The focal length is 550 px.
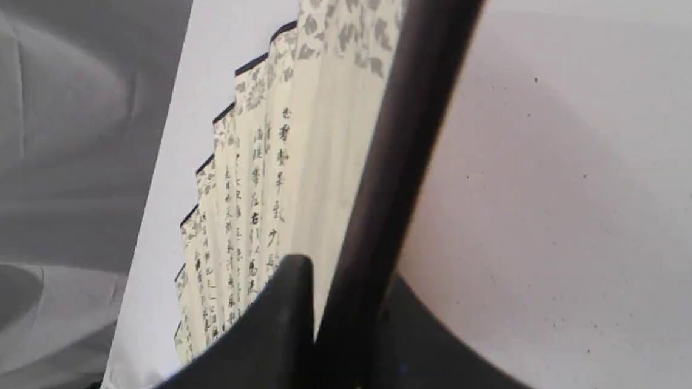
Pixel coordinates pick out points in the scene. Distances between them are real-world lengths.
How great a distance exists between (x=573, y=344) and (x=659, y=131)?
7.0cm

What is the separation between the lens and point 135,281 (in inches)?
23.02

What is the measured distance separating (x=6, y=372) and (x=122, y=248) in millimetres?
797

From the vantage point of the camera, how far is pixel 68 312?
2.08 m

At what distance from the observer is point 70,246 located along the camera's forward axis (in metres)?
1.78

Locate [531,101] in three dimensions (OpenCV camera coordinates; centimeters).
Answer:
(5.6, -2.8, 16.7)

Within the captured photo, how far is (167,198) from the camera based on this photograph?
0.47 m

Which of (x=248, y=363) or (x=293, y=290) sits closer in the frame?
(x=248, y=363)

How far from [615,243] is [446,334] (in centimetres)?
9.4

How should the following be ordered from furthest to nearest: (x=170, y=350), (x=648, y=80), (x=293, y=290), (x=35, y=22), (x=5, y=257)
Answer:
1. (x=5, y=257)
2. (x=35, y=22)
3. (x=170, y=350)
4. (x=648, y=80)
5. (x=293, y=290)

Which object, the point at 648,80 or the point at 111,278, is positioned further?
the point at 111,278

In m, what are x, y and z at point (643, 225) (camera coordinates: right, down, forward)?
(0.079, 0.008, 0.151)

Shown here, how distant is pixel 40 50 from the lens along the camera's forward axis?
1.20 metres

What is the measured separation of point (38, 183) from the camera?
4.939ft

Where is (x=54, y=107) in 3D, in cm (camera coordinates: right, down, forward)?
(-71.4, -21.4, 133.9)

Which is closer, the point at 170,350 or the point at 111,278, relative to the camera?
the point at 170,350

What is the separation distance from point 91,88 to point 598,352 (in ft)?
4.59

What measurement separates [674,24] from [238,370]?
130 millimetres

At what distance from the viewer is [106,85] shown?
135.3 centimetres

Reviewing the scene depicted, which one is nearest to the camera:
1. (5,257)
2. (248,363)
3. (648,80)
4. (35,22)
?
(248,363)

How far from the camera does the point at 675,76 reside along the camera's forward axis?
137mm

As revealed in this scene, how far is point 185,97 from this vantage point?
0.40 metres

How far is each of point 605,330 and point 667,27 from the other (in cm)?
8.5
